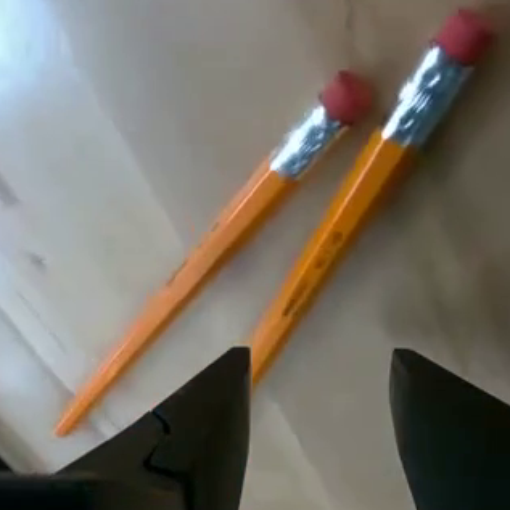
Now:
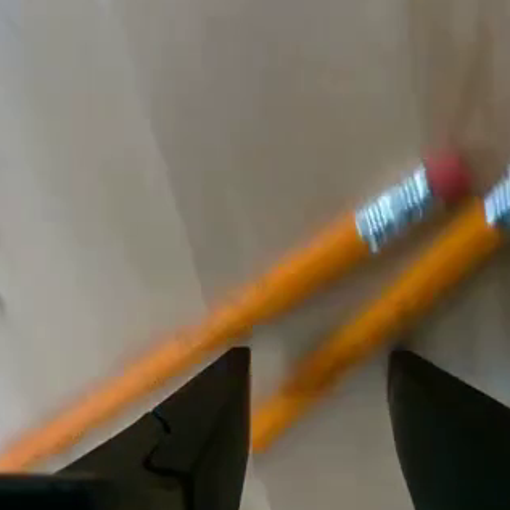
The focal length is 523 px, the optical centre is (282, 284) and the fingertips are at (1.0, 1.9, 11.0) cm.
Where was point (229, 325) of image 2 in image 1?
[203, 274]
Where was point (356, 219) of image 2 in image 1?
[276, 157]
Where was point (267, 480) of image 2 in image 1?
[283, 400]
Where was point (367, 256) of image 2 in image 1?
[295, 188]
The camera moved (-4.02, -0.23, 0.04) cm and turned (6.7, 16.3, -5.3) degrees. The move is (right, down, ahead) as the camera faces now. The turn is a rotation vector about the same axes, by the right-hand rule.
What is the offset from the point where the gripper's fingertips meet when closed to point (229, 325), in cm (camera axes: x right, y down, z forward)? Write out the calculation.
Match in image 1: (203, 274)
Lens distortion: small
Without the rotation = (203, 274) rotated by (-6.7, -16.3, 5.3) degrees = (37, 322)
Disparity in x = 37 − 229 = -192 px
Pixels from centre = 37 − 282 = -245 px
Depth = (focal length × move right − pixels from centre × move ahead) ÷ disparity = (523 × (-4.02) − (-245) × 0.04) ÷ (-192) = (-2102.46 − (-9.8)) ÷ (-192) = -2092.66 ÷ (-192) = 10.9 cm
Right of the camera = (x − centre x) × depth ÷ focal length = (229 − 282) × 10.9 ÷ 523 = -1.1 cm
Down from the camera = (y − centre y) × depth ÷ focal length = (325 − 284) × 10.9 ÷ 523 = 0.9 cm
Offset = (right, down, depth) − fingertips = (-1.1, 0.9, 10.9) − (1.0, 1.9, 11.0) = (-2.1, -1.0, -0.1) cm
Would the fingertips close on that exact spot? maybe
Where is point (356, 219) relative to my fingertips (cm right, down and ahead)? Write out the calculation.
Match in image 1: (276, 157)
Lens distortion: small
Without the rotation = (276, 157) rotated by (-6.7, -16.3, 5.3) degrees = (134, 210)
Disparity in x = 134 − 356 = -222 px
Pixels from centre = 134 − 282 = -148 px
Depth = (focal length × move right − pixels from centre × move ahead) ÷ disparity = (523 × (-4.02) − (-148) × 0.04) ÷ (-222) = (-2102.46 − (-5.92)) ÷ (-222) = -2096.54 ÷ (-222) = 9.4 cm
Right of the camera = (x − centre x) × depth ÷ focal length = (356 − 282) × 9.4 ÷ 523 = 1.3 cm
Down from the camera = (y − centre y) × depth ÷ focal length = (219 − 284) × 9.4 ÷ 523 = -1.2 cm
Offset = (right, down, depth) − fingertips = (1.3, -1.2, 9.4) − (1.0, 1.9, 11.0) = (0.3, -3.1, -1.6) cm
Would the fingertips close on that exact spot? no
